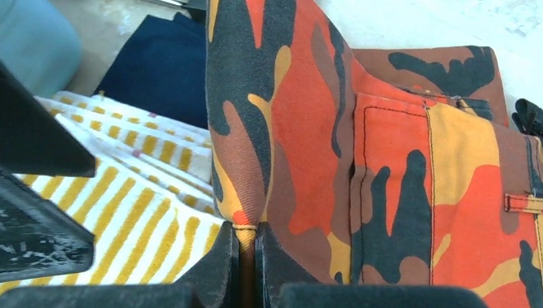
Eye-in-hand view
**Question:** Find the distance between the orange camouflage garment @ (388, 160) and the camera. Roughly is fine. Reply in plain English.
**Answer:** Estimated at 9 inches.

**Question:** Please report the distance between the lens and the navy cloth @ (161, 71). Roughly is fine. Reply in plain English.
**Answer:** Depth: 12 inches.

**Question:** Can you tell how far pixel (172, 171) is from the camera? Roughly is fine. Reply in plain English.
**Answer:** The depth is 10 inches.

**Question:** How far is the orange camouflage garment @ (388, 160) from pixel (99, 116)? Roughly is fine. Reply in plain English.
**Answer:** Around 8 inches, point to point.

**Question:** Say the depth of pixel (311, 87). Roughly is fine. Reply in plain English.
**Answer:** About 7 inches.

**Question:** From the camera, how far is pixel (333, 88)? Roughly is fine. Reply in plain English.
**Answer:** About 7 inches.

**Question:** Compare the depth of pixel (99, 116) and pixel (397, 244); which is closer to the camera? Reply in plain English.
**Answer:** Should be pixel (397, 244).

